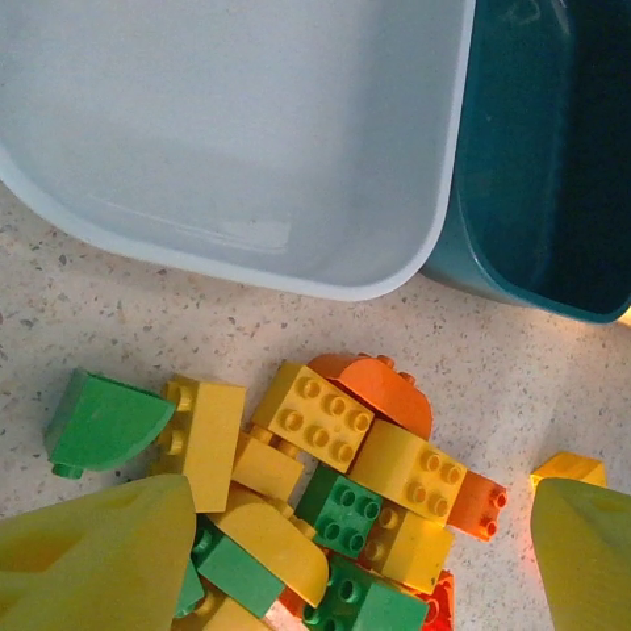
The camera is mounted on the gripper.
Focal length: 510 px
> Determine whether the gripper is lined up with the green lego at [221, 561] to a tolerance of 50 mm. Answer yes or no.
no
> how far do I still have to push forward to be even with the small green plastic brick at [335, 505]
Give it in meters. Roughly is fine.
about 0.10 m
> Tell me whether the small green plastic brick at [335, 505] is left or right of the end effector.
left
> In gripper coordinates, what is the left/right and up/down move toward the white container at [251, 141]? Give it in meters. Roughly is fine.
0.05 m to the left and 0.04 m up
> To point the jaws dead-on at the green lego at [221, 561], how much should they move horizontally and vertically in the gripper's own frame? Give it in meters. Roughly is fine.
0.05 m to the left and 0.10 m down
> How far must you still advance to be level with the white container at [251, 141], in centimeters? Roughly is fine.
about 17 cm
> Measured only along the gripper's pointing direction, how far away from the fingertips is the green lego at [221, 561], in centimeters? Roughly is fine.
about 6 cm
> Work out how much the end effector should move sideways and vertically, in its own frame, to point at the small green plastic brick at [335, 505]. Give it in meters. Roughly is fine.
0.01 m to the left and 0.11 m down
